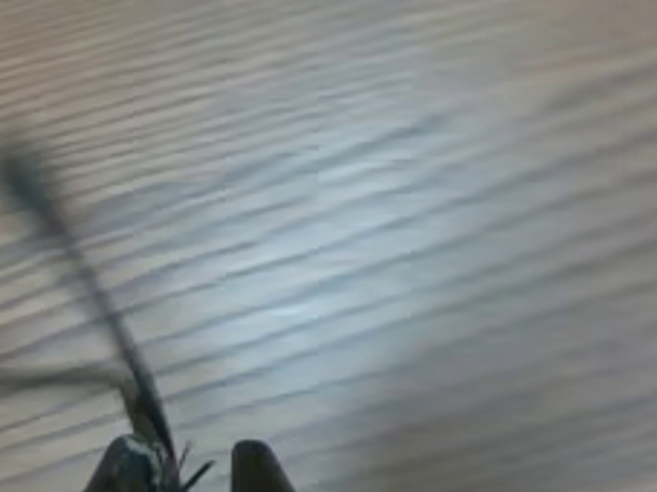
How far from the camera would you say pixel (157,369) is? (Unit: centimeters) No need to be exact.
30
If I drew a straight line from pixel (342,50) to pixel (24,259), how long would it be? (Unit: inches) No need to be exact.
5
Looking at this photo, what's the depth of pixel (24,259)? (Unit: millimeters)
303
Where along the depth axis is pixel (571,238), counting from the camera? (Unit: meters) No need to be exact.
0.30
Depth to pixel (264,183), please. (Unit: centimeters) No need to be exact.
30
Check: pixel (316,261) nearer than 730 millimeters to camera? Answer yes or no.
Yes
